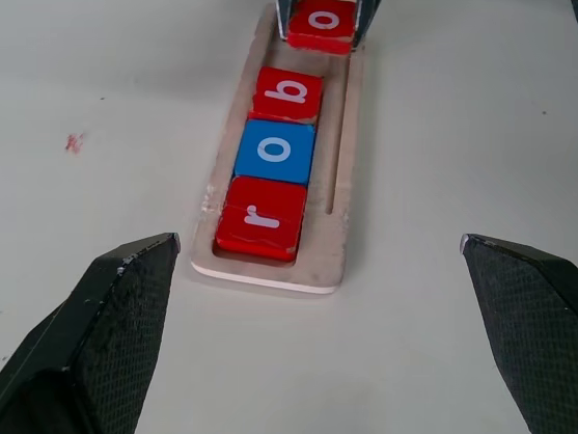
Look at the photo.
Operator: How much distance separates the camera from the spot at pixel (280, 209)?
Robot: Approximately 16.1cm.
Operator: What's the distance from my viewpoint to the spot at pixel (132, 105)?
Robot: That's 19.0cm.
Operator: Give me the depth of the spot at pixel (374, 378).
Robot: 14.0cm.
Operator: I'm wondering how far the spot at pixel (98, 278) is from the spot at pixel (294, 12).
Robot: Best guess: 16.5cm.
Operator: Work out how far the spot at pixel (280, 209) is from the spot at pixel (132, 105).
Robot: Approximately 9.1cm.
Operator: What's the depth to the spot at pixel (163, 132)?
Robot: The spot at pixel (163, 132) sits about 18.5cm away.
